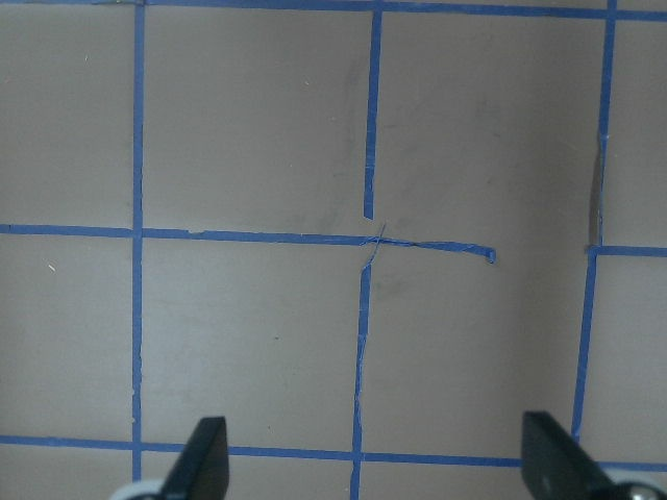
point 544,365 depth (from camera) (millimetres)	520
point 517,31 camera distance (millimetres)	487
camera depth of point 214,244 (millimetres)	513
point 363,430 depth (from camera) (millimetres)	531
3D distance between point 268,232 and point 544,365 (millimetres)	328
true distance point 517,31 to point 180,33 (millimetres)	341
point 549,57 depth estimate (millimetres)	489
